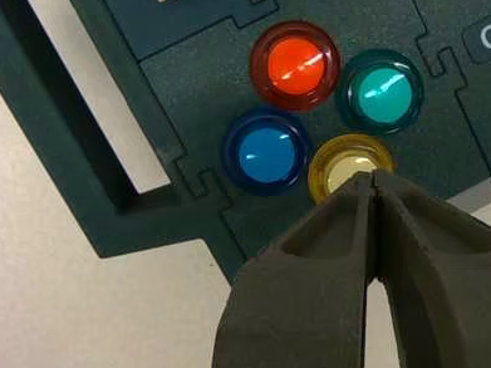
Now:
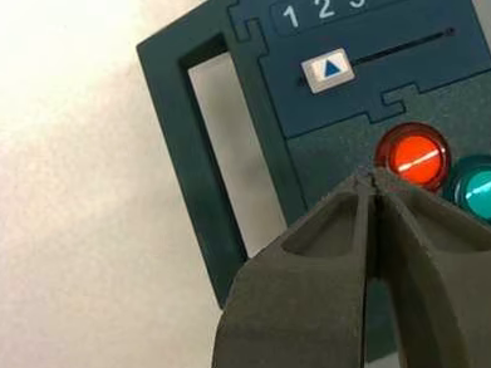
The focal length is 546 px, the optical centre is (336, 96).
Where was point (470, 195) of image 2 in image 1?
[365, 98]
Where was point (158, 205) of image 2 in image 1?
hidden
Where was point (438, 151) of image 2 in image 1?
[323, 52]
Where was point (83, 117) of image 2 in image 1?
out of view
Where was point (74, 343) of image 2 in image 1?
out of view
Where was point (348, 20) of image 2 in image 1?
out of view
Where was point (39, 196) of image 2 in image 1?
out of view
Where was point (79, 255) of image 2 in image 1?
out of view
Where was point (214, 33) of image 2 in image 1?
out of view
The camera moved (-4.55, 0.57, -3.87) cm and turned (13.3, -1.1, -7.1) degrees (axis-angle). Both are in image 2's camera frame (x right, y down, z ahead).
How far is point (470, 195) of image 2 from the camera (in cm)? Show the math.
Match in image 1: (365, 98)
Lens distortion: small
With the camera's turn undone = (365, 98) rotated by (-13.3, 1.1, 7.1) degrees = (368, 231)
Parallax in x = 368 - 470 = -102 px
Pixels from centre = 368 - 336 = 32 px
Depth = (focal length * move right - pixels from centre * move ahead) / parallax = (546 * (-4.55) - 32 * (-3.87)) / (-102) = (-2484.3 - (-123.84)) / (-102) = -2360.46 / (-102) = 23.1 cm
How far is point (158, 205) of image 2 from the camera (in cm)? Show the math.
Match in image 1: hidden, so can't triangulate
Estimated depth: about 30.5 cm
